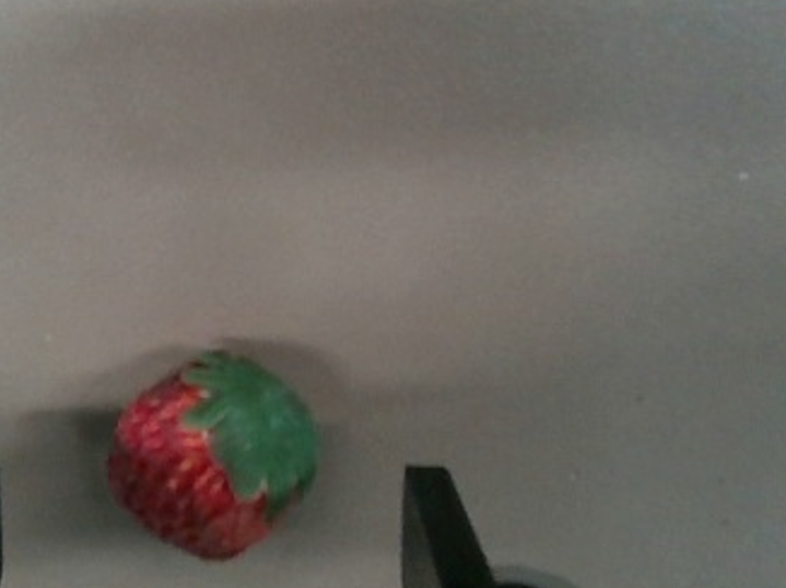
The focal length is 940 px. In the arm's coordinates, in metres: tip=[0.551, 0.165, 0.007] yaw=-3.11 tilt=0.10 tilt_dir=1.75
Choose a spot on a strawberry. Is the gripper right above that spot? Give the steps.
Strawberry: pixel (210, 461)
Going straight down, the gripper lands at: (207, 504)
Gap right in the picture ≈ 0.001 m
Gap up in the picture ≈ 0.015 m
Picture right, in the arm's axes = (cos(yaw), sin(yaw)) = (cos(-3.11), sin(-3.11)) = (-1.000, -0.032)
Picture up, in the arm's axes = (-sin(yaw), cos(yaw)) = (0.032, -1.000)
Move = gap right × picture right + gap up × picture up = 0.001 × (-1.000, -0.032) + 0.015 × (0.032, -1.000) = (-0.001, -0.015) m
Target = tip + move = (0.551, 0.165) + (-0.001, -0.015) = (0.550, 0.150) m
Length of the move = √((-0.001)² + (-0.015)²) = 0.015 m
Lined up (within 0.02 m)? 0.015 < 0.02, so yes
